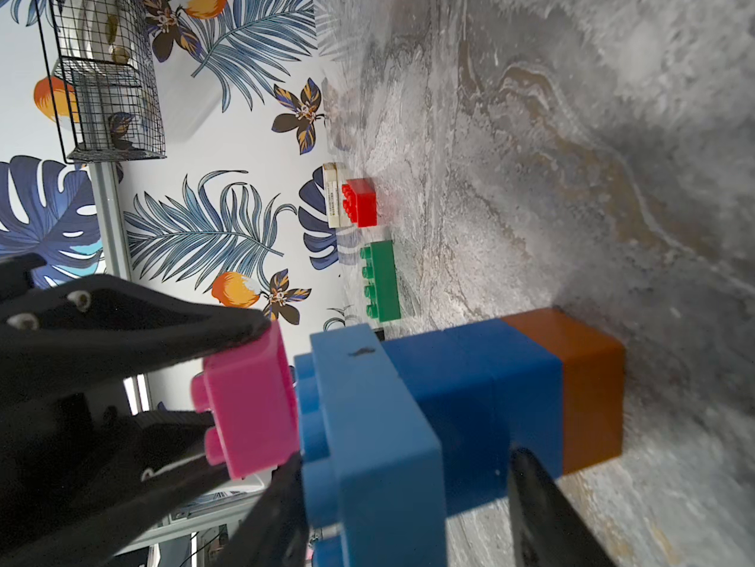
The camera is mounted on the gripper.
In gripper coordinates, the offset from the fingertips to the orange brick at (592, 392) is 4.3 cm to the right, 1.4 cm up and 1.1 cm forward.
The distance between the lens and the red brick at (361, 202) is 37.1 cm.
Relative to my fingers, the red brick at (361, 202) is on my left.
